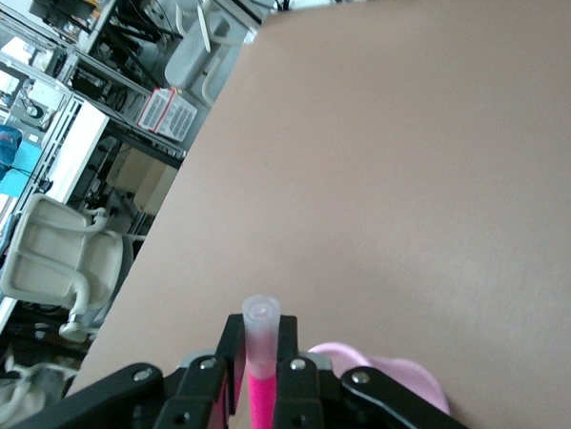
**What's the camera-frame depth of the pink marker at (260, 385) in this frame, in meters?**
0.160 meters

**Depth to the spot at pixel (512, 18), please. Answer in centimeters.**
36.4 centimeters

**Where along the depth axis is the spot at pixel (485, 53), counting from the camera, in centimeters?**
37.2 centimeters

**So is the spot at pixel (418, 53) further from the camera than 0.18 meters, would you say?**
Yes

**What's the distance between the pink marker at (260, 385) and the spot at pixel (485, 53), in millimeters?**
383 millimeters

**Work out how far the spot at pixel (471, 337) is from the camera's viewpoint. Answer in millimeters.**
292 millimeters

